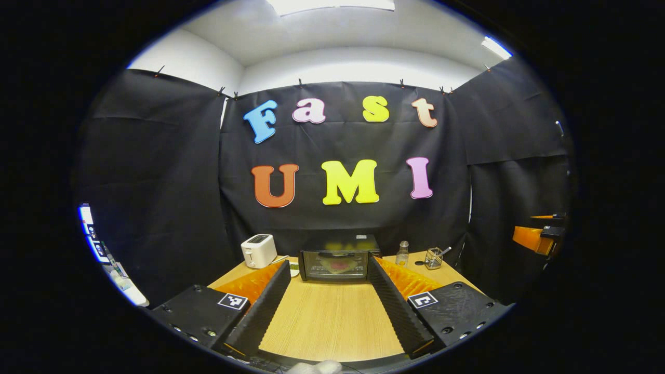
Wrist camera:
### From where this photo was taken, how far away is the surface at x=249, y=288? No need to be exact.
About 9 centimeters

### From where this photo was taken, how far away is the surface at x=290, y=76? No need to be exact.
About 98 centimeters

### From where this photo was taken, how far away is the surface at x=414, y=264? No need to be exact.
About 66 centimeters

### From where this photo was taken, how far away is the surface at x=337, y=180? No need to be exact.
About 96 centimeters

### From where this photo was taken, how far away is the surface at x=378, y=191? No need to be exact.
About 94 centimeters

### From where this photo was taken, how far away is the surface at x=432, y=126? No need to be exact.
About 91 centimeters

